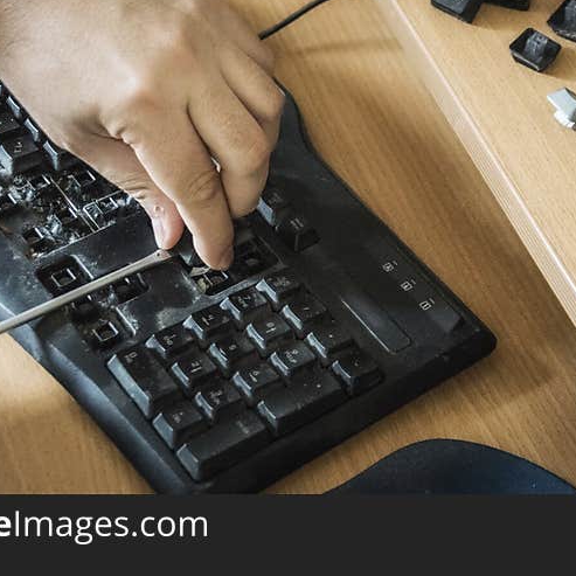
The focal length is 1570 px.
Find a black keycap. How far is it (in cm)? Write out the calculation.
Location: (223, 446)
Edges: (182, 466), (264, 425)
Size in pixels = sqrt((264 - 182)**2 + (466 - 425)**2) = 92 px
True size ~ 3.7 cm
Depth = focal length * true size / size in pixels = 1570 * 3.7 / 92 = 63.1 cm
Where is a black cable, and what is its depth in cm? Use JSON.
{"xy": [310, 7], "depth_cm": 83.7}
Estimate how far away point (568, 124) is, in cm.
70.0
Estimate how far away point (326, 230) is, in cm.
71.8
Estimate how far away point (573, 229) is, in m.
0.668
